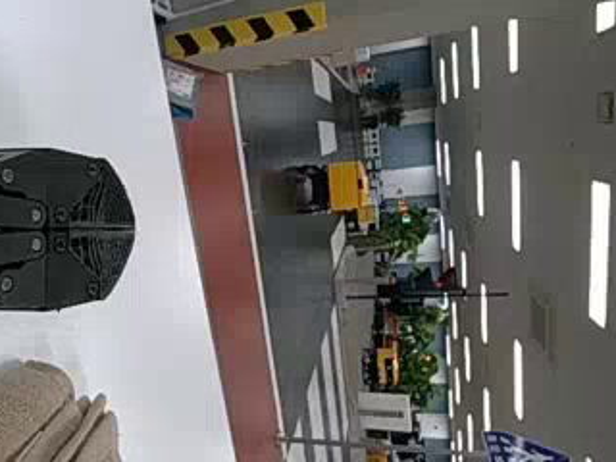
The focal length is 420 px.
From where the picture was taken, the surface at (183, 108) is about 1.99 m away.
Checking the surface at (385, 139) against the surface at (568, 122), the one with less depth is the surface at (568, 122).
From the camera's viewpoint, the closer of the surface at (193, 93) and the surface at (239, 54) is the surface at (193, 93).
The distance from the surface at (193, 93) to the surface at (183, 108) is 0.09 m.
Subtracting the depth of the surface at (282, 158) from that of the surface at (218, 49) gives -2.30 m.
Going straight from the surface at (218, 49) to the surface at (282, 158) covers 2.31 m.
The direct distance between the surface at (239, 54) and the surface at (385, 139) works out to 12.33 m.
